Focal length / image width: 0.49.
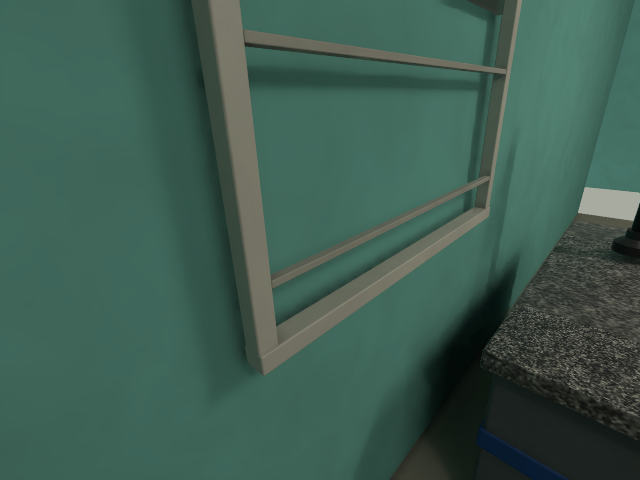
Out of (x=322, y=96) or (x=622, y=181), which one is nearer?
(x=322, y=96)

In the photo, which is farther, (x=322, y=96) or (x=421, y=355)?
(x=421, y=355)

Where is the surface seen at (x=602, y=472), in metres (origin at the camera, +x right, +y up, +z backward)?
(0.911, -0.749, -1.043)

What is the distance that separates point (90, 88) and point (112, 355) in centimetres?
39.7

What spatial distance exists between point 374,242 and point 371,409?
71.9cm

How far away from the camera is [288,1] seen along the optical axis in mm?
599

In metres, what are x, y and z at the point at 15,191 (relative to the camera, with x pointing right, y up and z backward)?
(-0.370, 0.059, -0.393)

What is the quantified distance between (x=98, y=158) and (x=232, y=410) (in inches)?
23.24

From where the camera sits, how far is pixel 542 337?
121.5 centimetres

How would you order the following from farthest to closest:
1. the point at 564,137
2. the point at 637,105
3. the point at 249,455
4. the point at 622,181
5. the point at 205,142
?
the point at 622,181
the point at 637,105
the point at 564,137
the point at 249,455
the point at 205,142

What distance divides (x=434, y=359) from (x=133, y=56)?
1763 mm

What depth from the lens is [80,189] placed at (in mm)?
439

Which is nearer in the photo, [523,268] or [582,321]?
[582,321]

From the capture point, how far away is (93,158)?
0.441 metres

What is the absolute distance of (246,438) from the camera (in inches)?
31.29

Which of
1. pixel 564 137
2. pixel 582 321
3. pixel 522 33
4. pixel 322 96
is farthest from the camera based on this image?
pixel 564 137

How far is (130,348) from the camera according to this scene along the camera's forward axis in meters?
0.538

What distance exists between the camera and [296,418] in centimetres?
92.8

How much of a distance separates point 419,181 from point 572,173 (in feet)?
12.359

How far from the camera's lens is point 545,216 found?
314.2cm

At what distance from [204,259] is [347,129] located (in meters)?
0.462

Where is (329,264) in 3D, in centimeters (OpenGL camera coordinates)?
(2.6, -6.6, -87.1)

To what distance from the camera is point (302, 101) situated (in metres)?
0.676
